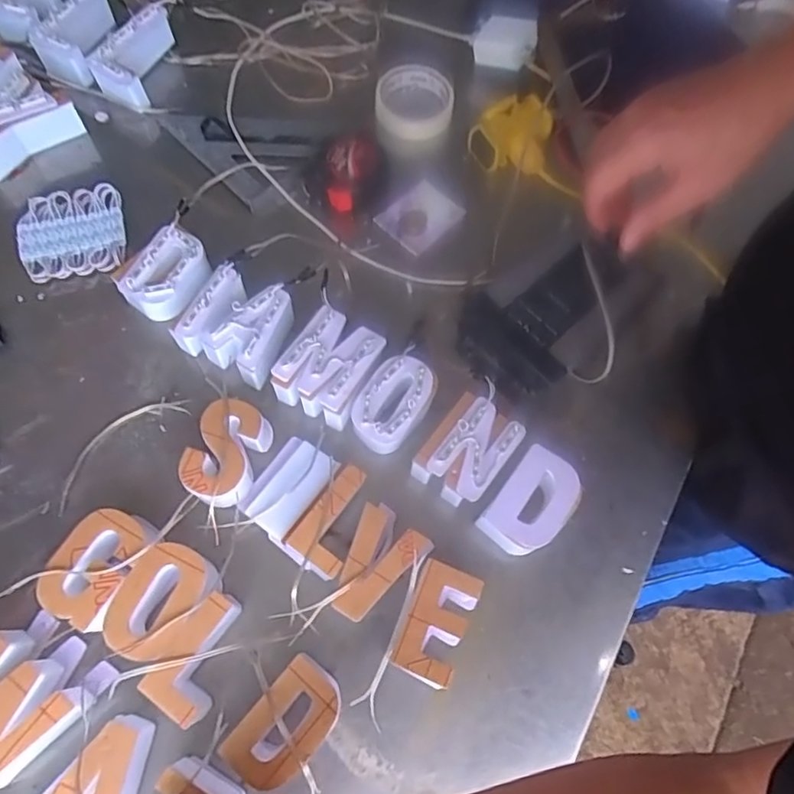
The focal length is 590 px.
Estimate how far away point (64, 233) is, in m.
0.596
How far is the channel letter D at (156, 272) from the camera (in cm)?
57.3
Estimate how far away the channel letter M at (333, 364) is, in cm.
54.6
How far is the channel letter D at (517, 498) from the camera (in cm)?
51.0
